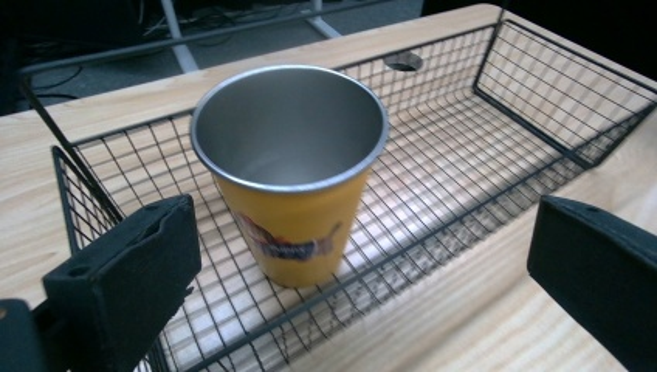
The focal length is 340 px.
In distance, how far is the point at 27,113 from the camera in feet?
1.025

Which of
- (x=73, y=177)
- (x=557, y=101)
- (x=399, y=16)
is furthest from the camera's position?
(x=399, y=16)

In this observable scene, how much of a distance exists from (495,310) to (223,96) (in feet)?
0.671

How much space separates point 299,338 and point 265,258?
2.11 inches

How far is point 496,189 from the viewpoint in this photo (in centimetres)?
27.7

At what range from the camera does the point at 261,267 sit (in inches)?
8.27

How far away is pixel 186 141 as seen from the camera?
0.981 feet

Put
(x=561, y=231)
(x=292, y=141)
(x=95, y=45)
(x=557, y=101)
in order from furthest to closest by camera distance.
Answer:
(x=95, y=45) > (x=557, y=101) > (x=292, y=141) > (x=561, y=231)

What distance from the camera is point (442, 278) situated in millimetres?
225

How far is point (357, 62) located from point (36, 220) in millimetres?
260

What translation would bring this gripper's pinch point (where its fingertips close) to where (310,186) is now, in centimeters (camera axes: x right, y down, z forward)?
(-1.6, -0.7, 0.8)

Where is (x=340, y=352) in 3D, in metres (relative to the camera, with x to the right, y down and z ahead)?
(0.006, 0.095, 0.192)

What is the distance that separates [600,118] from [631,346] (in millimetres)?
383

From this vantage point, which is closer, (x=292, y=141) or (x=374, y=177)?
(x=292, y=141)

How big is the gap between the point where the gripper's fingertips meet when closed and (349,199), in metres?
0.033

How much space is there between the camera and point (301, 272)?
0.191 metres

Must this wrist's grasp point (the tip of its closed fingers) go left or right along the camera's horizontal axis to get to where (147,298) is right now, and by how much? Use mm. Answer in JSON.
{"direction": "left", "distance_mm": 45}

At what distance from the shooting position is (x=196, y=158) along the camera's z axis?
0.939 feet

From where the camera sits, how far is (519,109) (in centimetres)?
35.2

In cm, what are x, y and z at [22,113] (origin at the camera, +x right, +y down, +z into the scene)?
(-28.6, -6.8, 31.2)

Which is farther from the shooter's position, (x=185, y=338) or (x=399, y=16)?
(x=399, y=16)

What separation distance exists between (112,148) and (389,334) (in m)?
0.270

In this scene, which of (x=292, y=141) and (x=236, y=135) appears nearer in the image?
(x=236, y=135)

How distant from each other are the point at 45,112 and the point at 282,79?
11.9cm

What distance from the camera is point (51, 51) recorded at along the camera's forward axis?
60.56 inches

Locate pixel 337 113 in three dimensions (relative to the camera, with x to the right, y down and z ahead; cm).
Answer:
(0.5, -4.0, 18.5)

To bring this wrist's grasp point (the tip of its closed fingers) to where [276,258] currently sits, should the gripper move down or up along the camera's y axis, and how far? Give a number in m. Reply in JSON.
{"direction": "down", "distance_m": 0.030}
